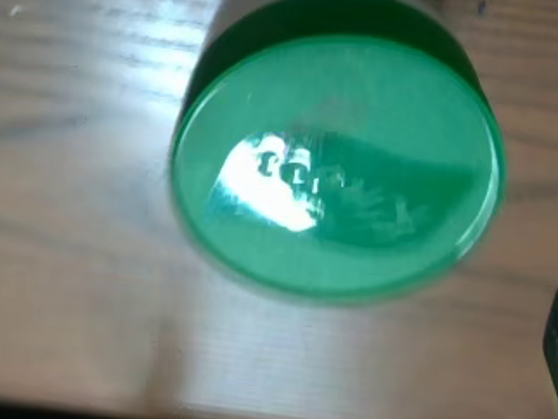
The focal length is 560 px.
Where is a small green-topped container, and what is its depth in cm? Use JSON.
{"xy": [338, 165], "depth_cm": 10.7}
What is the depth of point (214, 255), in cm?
12.1
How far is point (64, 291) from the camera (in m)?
0.259
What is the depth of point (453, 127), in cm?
10.1
